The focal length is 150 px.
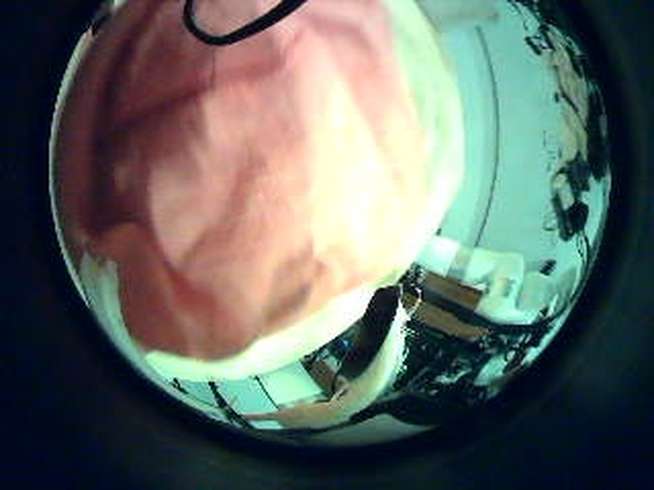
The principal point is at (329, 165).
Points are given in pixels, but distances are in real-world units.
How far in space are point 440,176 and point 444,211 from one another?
15.3 cm

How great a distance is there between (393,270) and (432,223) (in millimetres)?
159

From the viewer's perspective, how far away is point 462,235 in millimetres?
927

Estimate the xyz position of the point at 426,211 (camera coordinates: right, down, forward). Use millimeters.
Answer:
(191, 91, 267)

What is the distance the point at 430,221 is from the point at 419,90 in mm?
272

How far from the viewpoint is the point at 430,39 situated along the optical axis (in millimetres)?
244

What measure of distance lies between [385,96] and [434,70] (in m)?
0.22

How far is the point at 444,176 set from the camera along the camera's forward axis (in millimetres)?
316

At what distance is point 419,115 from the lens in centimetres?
21.0

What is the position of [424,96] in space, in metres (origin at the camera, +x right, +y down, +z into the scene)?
(0.157, -0.114, 0.218)

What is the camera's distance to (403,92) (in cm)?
17.9

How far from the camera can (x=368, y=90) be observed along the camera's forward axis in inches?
5.61

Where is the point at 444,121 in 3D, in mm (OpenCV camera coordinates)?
(258, -99, 289)

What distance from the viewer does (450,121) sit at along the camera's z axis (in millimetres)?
322

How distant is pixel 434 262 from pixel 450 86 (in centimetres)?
46.2

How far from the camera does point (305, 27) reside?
0.316 ft

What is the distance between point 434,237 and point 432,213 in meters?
0.10

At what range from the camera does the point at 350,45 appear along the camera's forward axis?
0.12 m
